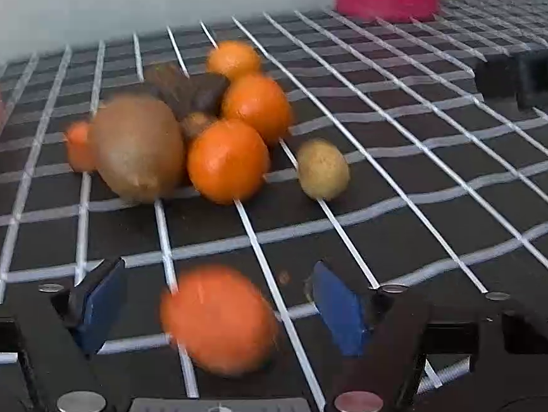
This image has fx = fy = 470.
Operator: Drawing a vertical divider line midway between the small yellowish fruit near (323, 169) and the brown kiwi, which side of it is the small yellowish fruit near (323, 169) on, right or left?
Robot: Right.
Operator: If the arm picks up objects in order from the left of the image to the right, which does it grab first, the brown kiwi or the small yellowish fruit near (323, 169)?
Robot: The brown kiwi.
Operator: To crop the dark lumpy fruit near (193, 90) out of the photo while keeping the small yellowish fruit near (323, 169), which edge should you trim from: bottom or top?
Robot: Top.
